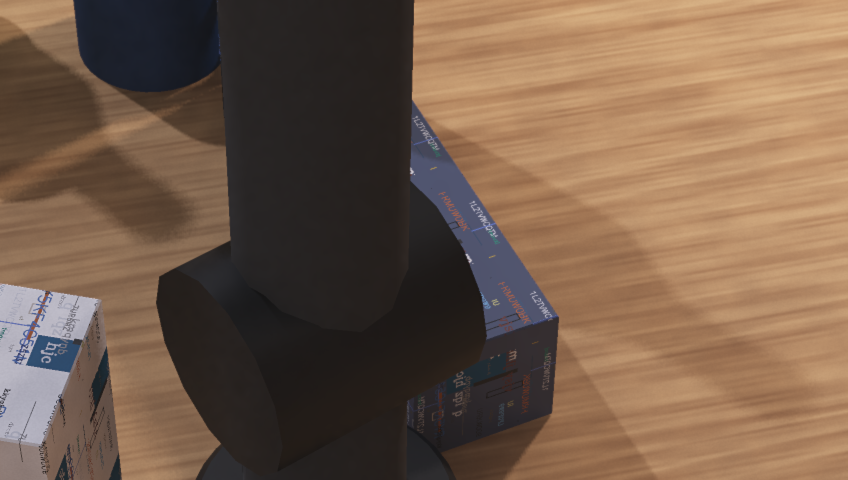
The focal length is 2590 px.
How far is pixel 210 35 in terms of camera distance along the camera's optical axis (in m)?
1.36

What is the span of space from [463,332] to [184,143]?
34.8cm

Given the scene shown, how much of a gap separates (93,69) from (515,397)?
1.069 ft

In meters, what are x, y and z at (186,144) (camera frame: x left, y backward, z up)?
(0.123, -1.339, 0.049)

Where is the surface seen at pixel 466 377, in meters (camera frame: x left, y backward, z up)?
(-0.019, -1.167, -0.062)

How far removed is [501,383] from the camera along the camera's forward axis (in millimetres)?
1182

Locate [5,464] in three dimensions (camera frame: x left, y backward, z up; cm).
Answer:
(15.0, -92.9, -8.1)

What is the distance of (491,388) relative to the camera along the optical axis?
1.18 m

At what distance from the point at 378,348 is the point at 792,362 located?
0.990ft

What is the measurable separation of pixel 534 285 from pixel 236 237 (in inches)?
8.88

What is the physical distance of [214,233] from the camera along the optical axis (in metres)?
1.29

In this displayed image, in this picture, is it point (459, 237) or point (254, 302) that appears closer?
point (254, 302)

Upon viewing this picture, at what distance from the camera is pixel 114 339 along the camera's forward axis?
1.25 meters

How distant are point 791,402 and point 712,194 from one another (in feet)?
0.46

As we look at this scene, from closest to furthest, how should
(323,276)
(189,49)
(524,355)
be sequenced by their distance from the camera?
(323,276)
(524,355)
(189,49)

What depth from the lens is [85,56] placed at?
137.4 cm

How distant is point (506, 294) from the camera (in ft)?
3.85

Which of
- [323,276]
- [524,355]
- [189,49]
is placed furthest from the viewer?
[189,49]

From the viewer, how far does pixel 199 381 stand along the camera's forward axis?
3.440 feet

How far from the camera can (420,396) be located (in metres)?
1.16

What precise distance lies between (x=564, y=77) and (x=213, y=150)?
19.3cm

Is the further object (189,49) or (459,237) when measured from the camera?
(189,49)
